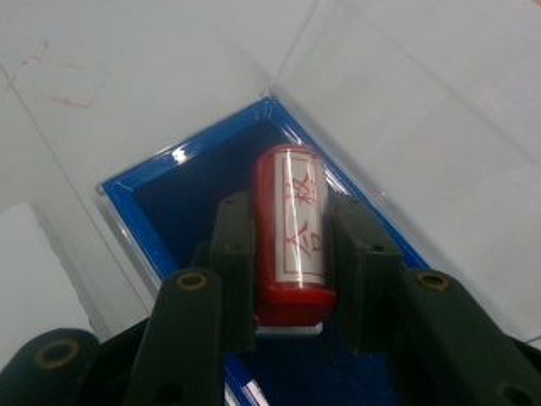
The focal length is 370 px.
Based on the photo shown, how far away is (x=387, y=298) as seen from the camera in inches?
2.97

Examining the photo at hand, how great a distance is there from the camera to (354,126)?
18.5cm

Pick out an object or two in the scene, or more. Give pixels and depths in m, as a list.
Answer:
- red stamp (289, 229): 0.089 m
- blue tray (151, 210): 0.136 m

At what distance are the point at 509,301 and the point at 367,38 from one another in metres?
0.15

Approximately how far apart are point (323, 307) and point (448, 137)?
0.14 m

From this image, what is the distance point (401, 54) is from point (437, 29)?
1.39 inches

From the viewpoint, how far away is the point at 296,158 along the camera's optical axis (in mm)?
99

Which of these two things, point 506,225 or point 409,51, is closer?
point 506,225

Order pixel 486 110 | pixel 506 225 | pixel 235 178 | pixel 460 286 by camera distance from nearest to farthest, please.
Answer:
pixel 460 286
pixel 235 178
pixel 506 225
pixel 486 110

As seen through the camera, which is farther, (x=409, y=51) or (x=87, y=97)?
(x=409, y=51)

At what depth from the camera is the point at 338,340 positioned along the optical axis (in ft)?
0.41

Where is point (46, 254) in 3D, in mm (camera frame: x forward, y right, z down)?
(137, -86, 20)

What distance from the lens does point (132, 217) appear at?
0.13 meters

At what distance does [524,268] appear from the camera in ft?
0.53

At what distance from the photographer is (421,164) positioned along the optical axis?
179mm

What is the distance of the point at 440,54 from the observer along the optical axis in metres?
0.21

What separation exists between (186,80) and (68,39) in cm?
6.8

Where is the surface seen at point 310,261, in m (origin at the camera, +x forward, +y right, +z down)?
(0.086, 0.009, 0.014)
